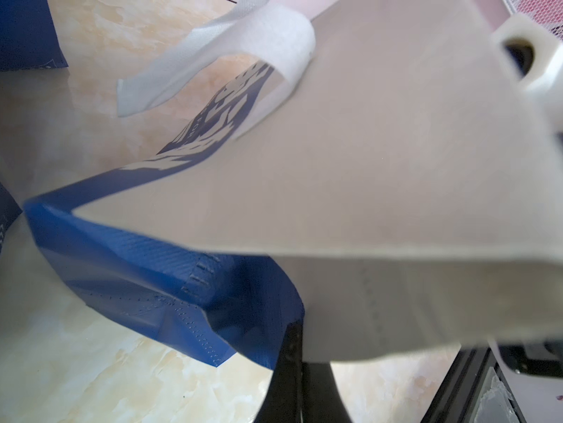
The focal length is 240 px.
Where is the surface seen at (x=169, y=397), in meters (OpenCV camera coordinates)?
(-0.091, 0.142, 0.206)

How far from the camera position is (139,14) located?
31.0 centimetres

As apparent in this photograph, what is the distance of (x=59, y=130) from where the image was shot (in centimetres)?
22.7

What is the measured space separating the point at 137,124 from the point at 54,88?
0.225 ft

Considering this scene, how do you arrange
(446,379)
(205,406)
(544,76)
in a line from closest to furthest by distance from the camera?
(544,76), (205,406), (446,379)

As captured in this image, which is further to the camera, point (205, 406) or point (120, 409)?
point (205, 406)

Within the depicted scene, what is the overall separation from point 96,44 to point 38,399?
1.007ft

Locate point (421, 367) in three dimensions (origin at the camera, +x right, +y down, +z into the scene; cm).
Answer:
(21.8, 22.5, 35.7)

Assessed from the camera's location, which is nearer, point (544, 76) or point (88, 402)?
point (544, 76)

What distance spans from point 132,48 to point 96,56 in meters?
0.041

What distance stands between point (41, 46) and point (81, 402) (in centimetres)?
27.1

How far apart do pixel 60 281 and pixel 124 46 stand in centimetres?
24.8

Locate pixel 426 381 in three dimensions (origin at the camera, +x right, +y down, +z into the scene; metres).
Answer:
(0.222, 0.242, 0.352)

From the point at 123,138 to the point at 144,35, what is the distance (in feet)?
0.484

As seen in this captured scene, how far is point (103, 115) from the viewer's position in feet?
0.817

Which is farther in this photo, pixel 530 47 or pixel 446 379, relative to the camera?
pixel 446 379

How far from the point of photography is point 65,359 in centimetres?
18.5

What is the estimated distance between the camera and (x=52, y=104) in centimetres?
23.1

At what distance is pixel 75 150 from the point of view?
0.747 ft

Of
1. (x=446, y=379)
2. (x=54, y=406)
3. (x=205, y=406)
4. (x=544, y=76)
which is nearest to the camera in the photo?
(x=544, y=76)

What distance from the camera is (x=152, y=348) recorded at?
210 mm

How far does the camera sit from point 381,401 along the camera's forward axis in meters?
0.303

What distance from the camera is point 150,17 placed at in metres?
0.317
